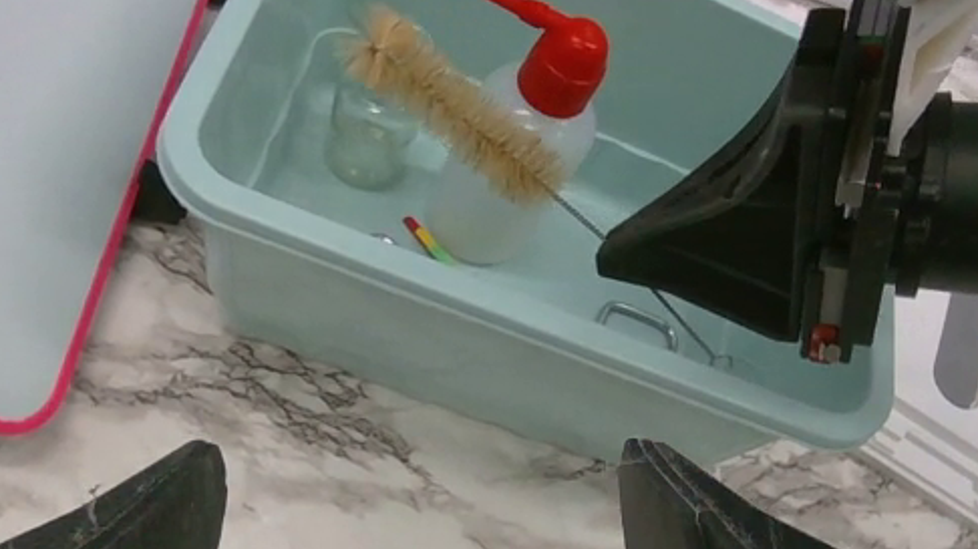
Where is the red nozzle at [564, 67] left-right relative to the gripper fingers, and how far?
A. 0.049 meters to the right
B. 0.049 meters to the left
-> A. 0.049 meters to the right
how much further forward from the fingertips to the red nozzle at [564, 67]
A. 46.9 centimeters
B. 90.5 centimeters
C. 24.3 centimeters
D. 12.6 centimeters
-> C. 24.3 centimeters
